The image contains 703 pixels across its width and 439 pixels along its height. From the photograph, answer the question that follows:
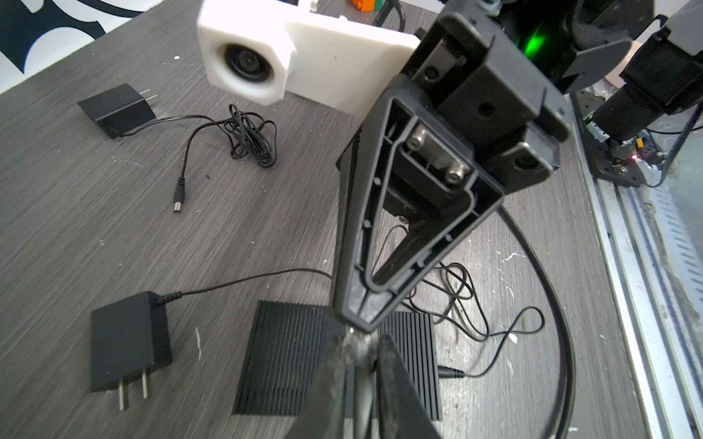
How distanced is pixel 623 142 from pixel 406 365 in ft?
1.545

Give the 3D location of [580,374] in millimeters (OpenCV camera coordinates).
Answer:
(201, 141, 224)

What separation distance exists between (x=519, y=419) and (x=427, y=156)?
0.747ft

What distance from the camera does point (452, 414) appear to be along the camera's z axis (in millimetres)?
195

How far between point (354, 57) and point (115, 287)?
0.823ft

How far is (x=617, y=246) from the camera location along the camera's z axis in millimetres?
302

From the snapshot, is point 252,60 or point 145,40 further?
point 145,40

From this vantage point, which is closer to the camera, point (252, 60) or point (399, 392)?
point (399, 392)

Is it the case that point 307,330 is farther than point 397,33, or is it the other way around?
point 307,330

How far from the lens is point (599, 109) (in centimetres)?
38.2

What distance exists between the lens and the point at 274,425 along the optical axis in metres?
0.176

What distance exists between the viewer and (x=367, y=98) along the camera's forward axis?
123 millimetres

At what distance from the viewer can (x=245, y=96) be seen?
112 millimetres

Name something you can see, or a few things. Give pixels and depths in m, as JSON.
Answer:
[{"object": "switch", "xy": [281, 357], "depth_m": 0.173}]

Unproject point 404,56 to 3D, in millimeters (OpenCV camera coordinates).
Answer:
(19, -61, 104)

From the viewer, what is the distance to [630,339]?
0.808 feet

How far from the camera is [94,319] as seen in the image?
0.169 metres

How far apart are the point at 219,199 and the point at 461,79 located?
0.805 ft
